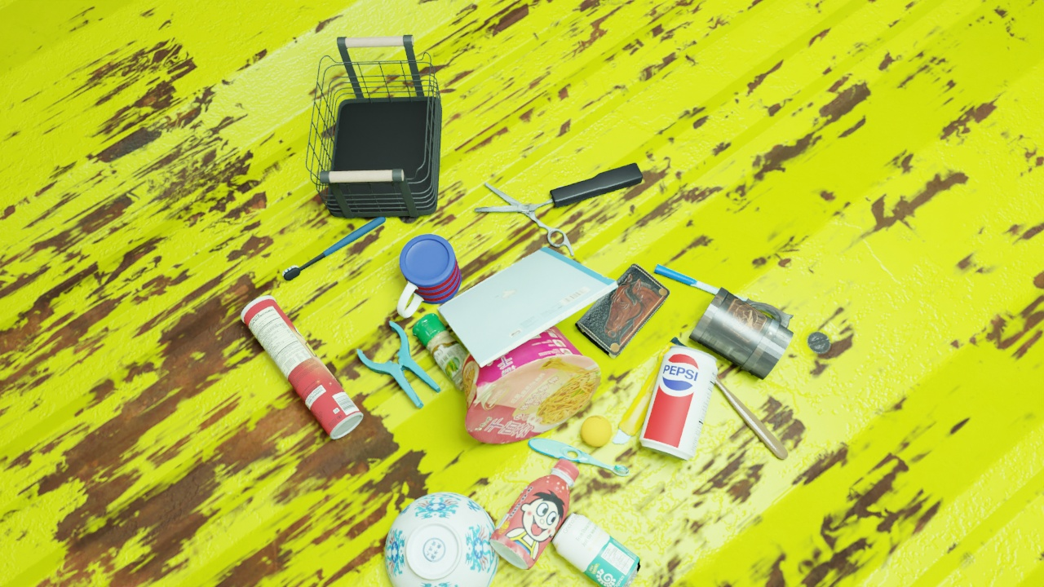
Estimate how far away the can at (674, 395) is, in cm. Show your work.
Opposite edges: (693, 349), (665, 453)
Actual span ≈ 13.6 cm
Span in the image = sqrt((693 - 665)^2 + (453 - 349)^2) = 108 px
Focal length ≈ 750 px
Depth = focal length * actual span / span in the image = 750 * 13.6 / 108 = 94.4 cm
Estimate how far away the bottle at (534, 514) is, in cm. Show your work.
Opposite edges: (574, 464), (504, 559)
Actual span ≈ 14.5 cm
Span in the image = sqrt((574 - 504)^2 + (559 - 464)^2) = 118 px
Depth = focal length * actual span / span in the image = 750 * 14.5 / 118 = 92.2 cm
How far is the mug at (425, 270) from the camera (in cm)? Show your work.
Opposite edges: (411, 239), (410, 316)
Actual span ≈ 10.6 cm
Span in the image = sqrt((411 - 410)^2 + (316 - 239)^2) = 77 px
Depth = focal length * actual span / span in the image = 750 * 10.6 / 77 = 103.2 cm
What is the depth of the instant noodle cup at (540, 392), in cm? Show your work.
Opposite edges: (464, 418), (600, 372)
Actual span ≈ 17.9 cm
Span in the image = sqrt((600 - 464)^2 + (418 - 372)^2) = 144 px
Depth = focal length * actual span / span in the image = 750 * 17.9 / 144 = 93.2 cm
